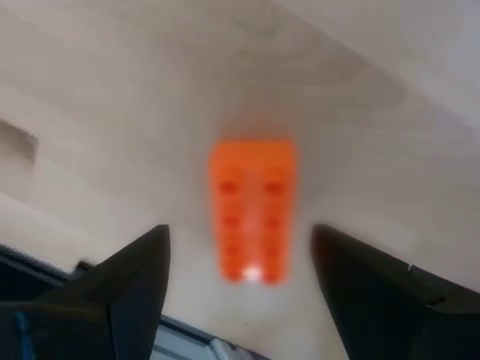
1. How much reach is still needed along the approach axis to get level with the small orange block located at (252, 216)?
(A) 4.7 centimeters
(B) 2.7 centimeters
B
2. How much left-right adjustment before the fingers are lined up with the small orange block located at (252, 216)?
0.7 centimeters to the right
